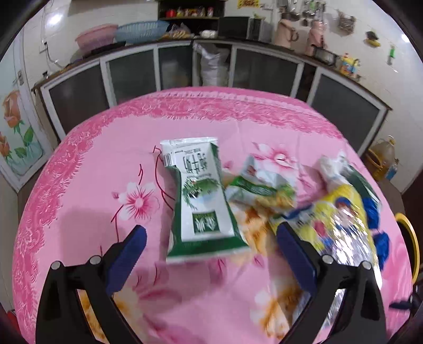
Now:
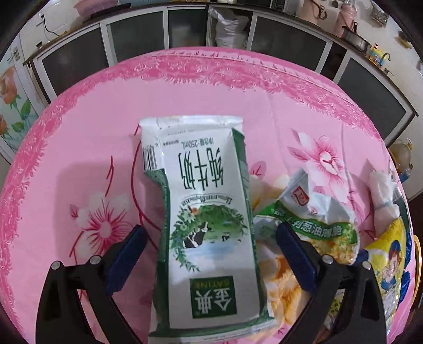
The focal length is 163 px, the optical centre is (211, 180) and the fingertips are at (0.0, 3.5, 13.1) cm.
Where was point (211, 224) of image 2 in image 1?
[202, 188]
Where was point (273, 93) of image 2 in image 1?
[241, 120]
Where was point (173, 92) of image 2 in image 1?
[173, 126]
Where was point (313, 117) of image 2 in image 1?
[273, 132]
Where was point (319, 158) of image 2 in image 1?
[274, 158]
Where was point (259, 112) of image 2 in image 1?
[230, 134]
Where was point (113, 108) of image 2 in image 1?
[134, 135]
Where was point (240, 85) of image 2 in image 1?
[218, 118]
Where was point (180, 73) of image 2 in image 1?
[176, 112]
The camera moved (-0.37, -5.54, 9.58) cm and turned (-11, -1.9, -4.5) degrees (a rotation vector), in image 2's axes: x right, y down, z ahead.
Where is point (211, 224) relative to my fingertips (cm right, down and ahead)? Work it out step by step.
Same point in image 1: (202, 188)
Lens distortion: small
Corrected for the turn = (202, 188) rotated by (11, 1.9, 4.5) degrees = (208, 156)
Parallax in y = 156 - 224 = -68 px
Pixels from centre = 156 - 180 = -24 px
Depth = (focal length · move down - pixels from centre · move ahead) / parallax = (163 · (-5.54) - (-24) · 9.58) / (-68) = (-903.02 - (-229.92)) / (-68) = -673.1 / (-68) = 9.9 cm
Right of the camera = (x - centre x) · depth / focal length = (211 - 211) · 9.9 / 163 = 0.0 cm
Down from the camera = (y - centre y) · depth / focal length = (224 - 180) · 9.9 / 163 = 2.7 cm
From the fingertips = (right, down, depth) - fingertips = (0.0, 2.7, 9.9) - (0.0, 3.5, 13.1) = (0.0, -0.8, -3.2) cm
Between the fingers? maybe
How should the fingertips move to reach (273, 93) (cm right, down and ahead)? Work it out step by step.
Same point in image 1: (241, 120)
Lens distortion: too large to triangulate
Estimated depth ≈ 21.7 cm
Right of the camera ≈ 9.8 cm
Down from the camera ≈ -13.8 cm
From the fingertips = (right, down, depth) - fingertips = (9.8, -13.8, 21.7) - (0.0, 3.5, 13.1) = (9.8, -17.3, 8.6) cm
Between the fingers? no
